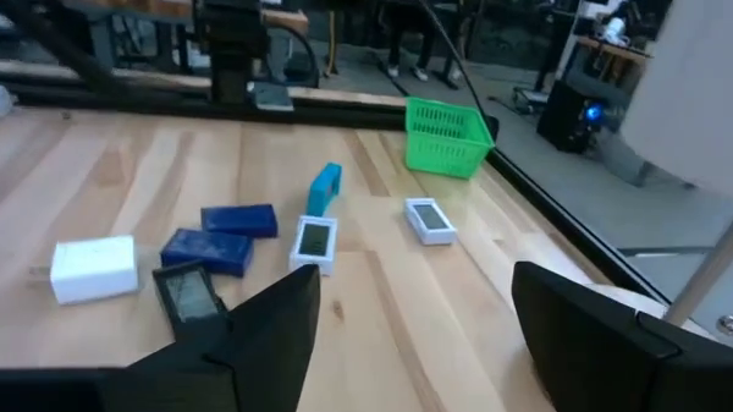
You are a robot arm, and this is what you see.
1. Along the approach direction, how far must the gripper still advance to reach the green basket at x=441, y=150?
411 mm
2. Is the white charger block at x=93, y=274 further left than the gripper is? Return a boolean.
true
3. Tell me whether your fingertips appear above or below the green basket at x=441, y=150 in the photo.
below
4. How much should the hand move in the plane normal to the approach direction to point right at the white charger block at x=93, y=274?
202 mm left / 68 mm down
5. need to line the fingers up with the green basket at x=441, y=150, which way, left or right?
right
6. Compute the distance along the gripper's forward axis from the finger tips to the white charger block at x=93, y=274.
129 mm
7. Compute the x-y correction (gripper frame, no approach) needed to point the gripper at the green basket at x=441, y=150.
57 mm right / 43 mm down
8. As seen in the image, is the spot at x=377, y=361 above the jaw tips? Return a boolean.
false
